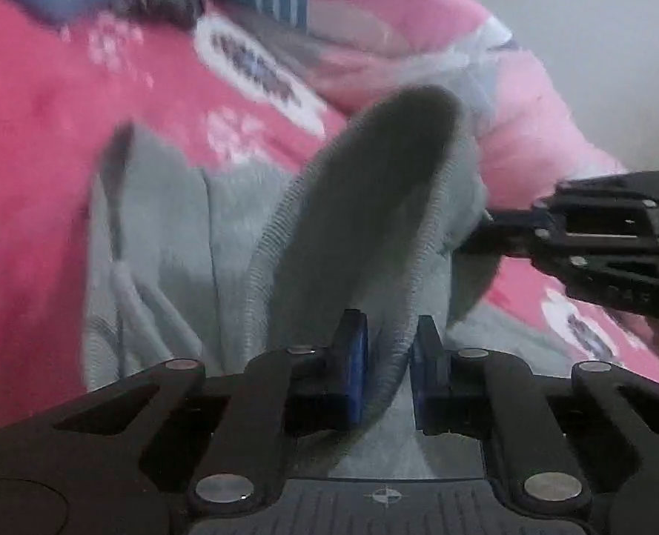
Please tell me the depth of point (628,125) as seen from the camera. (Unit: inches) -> In camera coordinates, point (628,125) has a depth of 103.7 inches.
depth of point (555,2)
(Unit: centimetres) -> The distance from the camera to point (555,2) is 239.7 centimetres.
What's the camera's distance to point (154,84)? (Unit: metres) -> Along the camera's viewing axis, point (154,84) is 0.357 metres out.
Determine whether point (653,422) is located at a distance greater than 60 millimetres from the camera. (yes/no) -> Yes
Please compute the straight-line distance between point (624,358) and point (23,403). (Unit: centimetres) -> Straight-line distance, point (624,358) to point (23,403): 93.3 centimetres.
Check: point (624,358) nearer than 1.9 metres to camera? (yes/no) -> Yes
